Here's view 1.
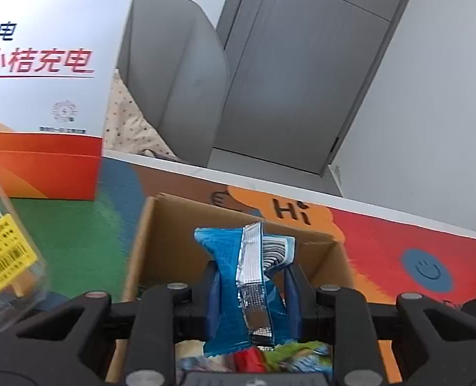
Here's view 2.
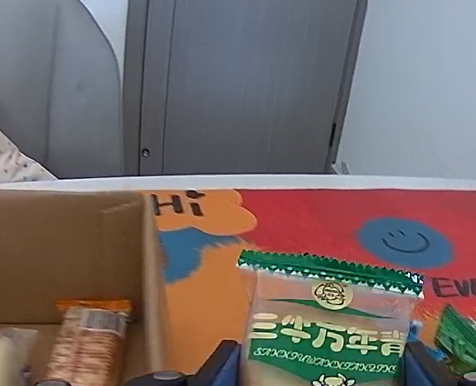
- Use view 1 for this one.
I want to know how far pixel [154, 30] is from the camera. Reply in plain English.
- About 79.1 centimetres from the camera.
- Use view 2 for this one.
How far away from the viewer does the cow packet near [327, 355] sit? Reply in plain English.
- Looks like 13.9 centimetres.
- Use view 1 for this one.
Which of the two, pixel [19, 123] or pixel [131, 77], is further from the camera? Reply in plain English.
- pixel [131, 77]
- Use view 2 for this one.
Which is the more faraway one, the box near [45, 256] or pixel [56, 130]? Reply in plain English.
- That would be pixel [56, 130].
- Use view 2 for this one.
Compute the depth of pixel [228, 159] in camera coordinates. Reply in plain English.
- Its depth is about 210.3 centimetres.
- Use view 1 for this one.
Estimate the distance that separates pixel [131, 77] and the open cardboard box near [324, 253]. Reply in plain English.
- The distance is about 67.9 centimetres.
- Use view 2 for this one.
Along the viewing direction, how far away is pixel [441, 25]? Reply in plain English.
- Somewhere near 138.5 centimetres.
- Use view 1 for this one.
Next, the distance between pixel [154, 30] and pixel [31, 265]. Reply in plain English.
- approx 70.4 centimetres
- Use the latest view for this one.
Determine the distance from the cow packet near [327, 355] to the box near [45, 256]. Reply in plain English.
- Looks like 21.7 centimetres.
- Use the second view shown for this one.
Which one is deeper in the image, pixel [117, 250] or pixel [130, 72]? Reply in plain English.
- Pixel [130, 72] is further away.
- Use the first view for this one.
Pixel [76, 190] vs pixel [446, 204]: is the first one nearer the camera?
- yes
